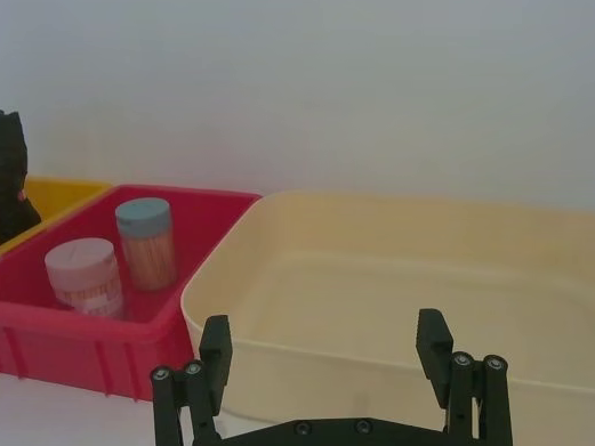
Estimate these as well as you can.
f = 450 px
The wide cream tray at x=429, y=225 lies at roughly 43.8 cm from the camera.
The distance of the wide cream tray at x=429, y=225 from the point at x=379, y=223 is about 4.9 cm.
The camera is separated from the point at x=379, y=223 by 44.8 cm.
